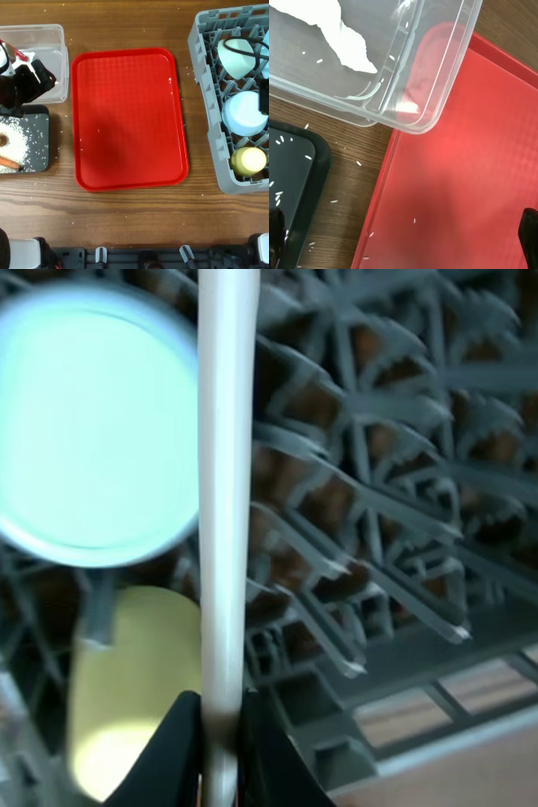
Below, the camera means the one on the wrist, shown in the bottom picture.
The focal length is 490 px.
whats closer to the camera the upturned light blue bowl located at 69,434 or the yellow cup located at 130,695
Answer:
The upturned light blue bowl is closest.
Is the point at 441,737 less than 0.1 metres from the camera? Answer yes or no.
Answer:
No
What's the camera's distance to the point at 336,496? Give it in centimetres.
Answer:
Roughly 29.3 centimetres from the viewpoint.
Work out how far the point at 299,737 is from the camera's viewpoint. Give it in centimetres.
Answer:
The camera is 26.4 centimetres from the point at 299,737.
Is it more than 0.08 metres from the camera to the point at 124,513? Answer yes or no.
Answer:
Yes
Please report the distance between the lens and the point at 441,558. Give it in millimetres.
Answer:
Around 319 millimetres.
